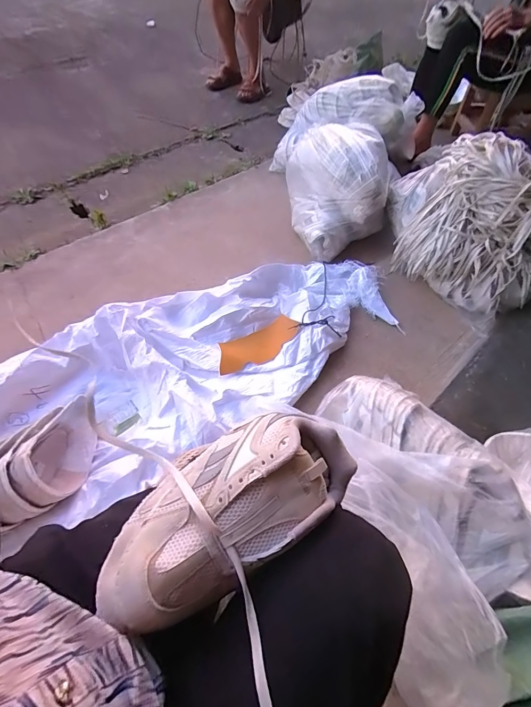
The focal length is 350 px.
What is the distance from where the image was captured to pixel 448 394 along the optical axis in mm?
866

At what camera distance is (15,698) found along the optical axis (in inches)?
8.17

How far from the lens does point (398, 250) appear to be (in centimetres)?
106.9

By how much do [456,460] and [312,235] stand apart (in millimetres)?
803

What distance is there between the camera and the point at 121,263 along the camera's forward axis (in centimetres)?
114.6

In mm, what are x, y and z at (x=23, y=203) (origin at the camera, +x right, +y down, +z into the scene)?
(-960, -599, 1406)

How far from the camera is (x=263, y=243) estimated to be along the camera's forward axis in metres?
1.292

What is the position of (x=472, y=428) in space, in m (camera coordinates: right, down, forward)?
(0.480, 0.172, 0.798)

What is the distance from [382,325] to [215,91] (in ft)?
6.809

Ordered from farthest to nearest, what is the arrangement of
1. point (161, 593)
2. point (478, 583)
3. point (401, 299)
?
point (401, 299), point (478, 583), point (161, 593)

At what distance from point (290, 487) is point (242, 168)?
1584mm

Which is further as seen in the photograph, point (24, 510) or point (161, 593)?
point (24, 510)

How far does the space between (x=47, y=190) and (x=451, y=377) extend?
66.32 inches

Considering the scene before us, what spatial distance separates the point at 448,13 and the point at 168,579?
1964 millimetres

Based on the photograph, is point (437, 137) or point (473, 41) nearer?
point (473, 41)

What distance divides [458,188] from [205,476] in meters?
1.051

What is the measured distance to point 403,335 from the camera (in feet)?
3.238

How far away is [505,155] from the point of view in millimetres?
924

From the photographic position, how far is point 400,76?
202.0 cm

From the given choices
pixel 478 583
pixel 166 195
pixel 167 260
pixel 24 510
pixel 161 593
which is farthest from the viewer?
pixel 166 195

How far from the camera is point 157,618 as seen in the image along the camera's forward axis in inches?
11.63

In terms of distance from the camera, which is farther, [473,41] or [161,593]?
[473,41]

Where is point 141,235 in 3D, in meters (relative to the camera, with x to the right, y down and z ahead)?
(-0.445, -0.428, 1.265)
